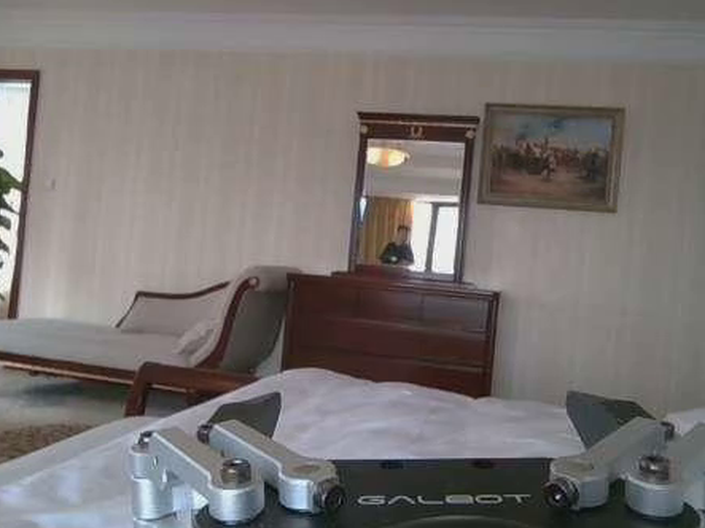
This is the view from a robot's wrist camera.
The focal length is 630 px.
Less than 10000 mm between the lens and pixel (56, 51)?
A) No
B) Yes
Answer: B)
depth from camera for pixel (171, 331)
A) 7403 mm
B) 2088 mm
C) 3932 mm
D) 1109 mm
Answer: C)
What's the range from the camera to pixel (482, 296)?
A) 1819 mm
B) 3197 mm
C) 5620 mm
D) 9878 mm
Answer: B)
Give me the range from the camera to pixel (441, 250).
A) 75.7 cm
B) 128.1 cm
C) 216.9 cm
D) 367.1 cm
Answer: D)
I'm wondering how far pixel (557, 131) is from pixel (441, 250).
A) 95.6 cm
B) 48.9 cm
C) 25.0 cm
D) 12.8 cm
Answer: A)
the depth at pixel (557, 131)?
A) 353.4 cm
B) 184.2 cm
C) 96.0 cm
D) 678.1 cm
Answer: A)
